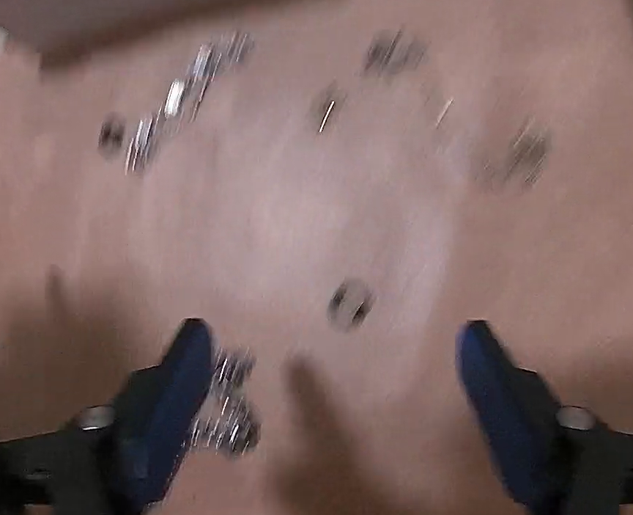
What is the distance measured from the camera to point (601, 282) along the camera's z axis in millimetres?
144

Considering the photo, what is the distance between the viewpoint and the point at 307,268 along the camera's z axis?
170 mm

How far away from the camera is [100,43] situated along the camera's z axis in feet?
0.696

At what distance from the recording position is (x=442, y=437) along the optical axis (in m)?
0.151

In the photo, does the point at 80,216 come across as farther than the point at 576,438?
Yes

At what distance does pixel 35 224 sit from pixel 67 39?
105 mm

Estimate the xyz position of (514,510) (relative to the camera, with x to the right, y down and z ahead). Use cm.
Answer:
(7.3, 9.9, 14.0)

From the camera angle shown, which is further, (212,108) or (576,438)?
(212,108)

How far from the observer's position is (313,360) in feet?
0.540

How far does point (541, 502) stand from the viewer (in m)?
0.066

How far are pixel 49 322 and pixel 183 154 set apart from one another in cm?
10.8

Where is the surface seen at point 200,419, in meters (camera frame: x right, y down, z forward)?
(-0.047, 0.067, 0.171)

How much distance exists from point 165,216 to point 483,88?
14.3 centimetres

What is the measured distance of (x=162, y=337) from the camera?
179 millimetres

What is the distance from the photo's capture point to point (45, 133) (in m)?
0.212

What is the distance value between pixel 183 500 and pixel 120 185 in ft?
0.471

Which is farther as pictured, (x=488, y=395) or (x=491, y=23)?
(x=491, y=23)
